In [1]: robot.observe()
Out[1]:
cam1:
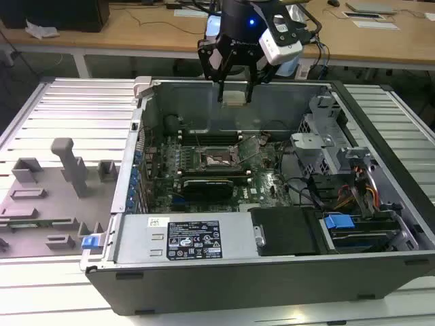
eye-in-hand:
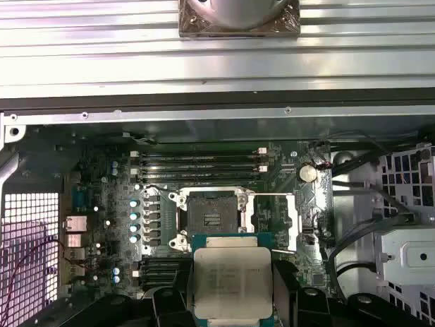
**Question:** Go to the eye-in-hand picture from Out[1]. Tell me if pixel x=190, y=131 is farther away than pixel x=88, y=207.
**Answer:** no

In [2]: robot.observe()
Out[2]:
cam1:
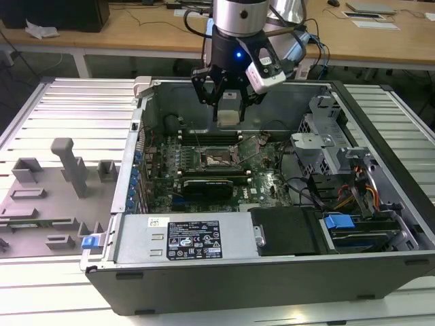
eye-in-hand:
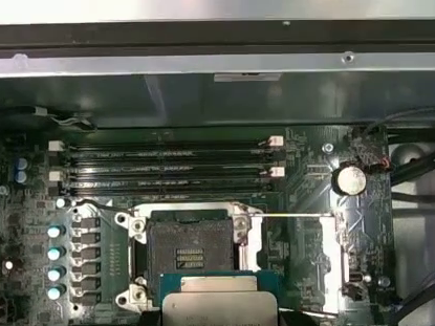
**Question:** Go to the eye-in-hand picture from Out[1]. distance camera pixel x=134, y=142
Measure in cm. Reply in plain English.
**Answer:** Pixel x=134, y=142 appears at a camera distance of 32.9cm.

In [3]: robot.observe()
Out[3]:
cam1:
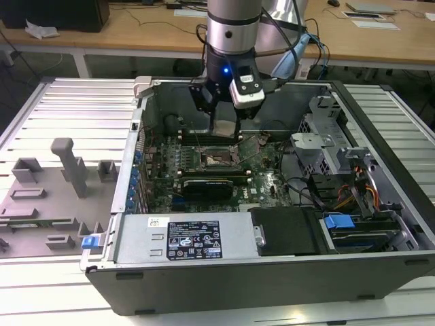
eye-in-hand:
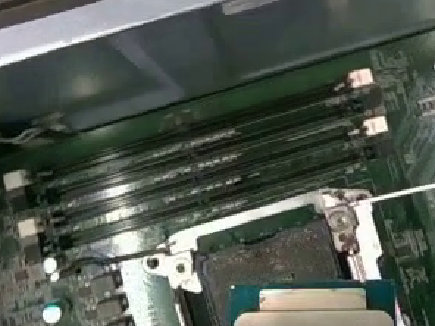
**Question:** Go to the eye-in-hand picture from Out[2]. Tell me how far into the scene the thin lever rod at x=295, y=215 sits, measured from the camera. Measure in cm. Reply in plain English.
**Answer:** The z-distance from the camera to the thin lever rod at x=295, y=215 is 29.1cm.

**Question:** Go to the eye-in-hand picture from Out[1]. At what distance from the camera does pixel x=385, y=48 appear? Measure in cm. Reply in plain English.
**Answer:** The distance from the camera to pixel x=385, y=48 comes out to 36.0cm.

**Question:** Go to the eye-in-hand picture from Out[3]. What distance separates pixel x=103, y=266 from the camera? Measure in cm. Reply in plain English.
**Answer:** The estimated depth of pixel x=103, y=266 from the camera is 25.8cm.

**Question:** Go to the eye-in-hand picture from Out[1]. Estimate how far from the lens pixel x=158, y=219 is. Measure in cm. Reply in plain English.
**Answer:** Relative to the camera, pixel x=158, y=219 sits at a depth of 32.9cm.

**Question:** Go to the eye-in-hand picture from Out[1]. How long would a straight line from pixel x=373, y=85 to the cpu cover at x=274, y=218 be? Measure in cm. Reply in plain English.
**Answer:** Between pixel x=373, y=85 and the cpu cover at x=274, y=218, the distance is 21.3cm.

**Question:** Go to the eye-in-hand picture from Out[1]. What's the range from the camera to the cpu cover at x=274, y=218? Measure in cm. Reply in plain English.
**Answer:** The camera depth at the cpu cover at x=274, y=218 is 32.8cm.

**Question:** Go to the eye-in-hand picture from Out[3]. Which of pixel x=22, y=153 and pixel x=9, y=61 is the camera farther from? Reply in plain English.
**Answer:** Ranking pixel x=22, y=153 and pixel x=9, y=61 by depth, the farther comes out as pixel x=22, y=153.

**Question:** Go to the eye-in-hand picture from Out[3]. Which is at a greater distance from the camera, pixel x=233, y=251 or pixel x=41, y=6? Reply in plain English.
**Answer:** From the camera's viewpoint, the farther of pixel x=233, y=251 and pixel x=41, y=6 is pixel x=233, y=251.

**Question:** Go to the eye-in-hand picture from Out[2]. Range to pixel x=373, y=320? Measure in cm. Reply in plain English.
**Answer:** Looking through the camera, pixel x=373, y=320 is about 28.9cm away.

